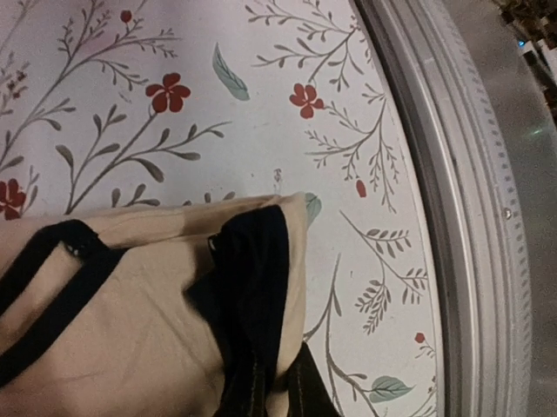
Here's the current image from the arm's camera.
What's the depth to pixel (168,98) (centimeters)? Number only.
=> 10.6
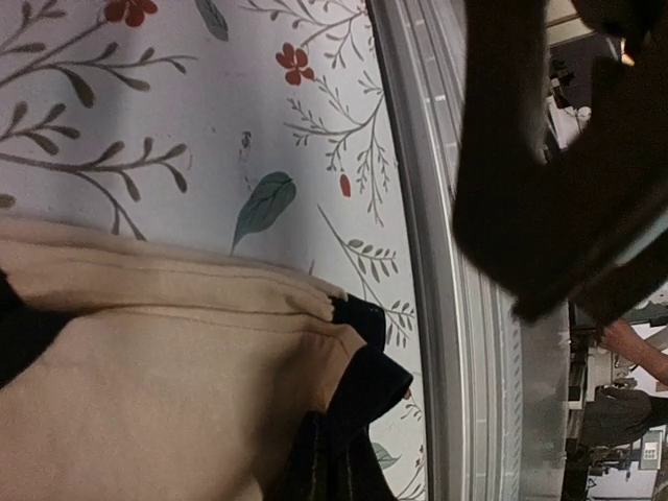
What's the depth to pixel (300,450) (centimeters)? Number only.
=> 7.1
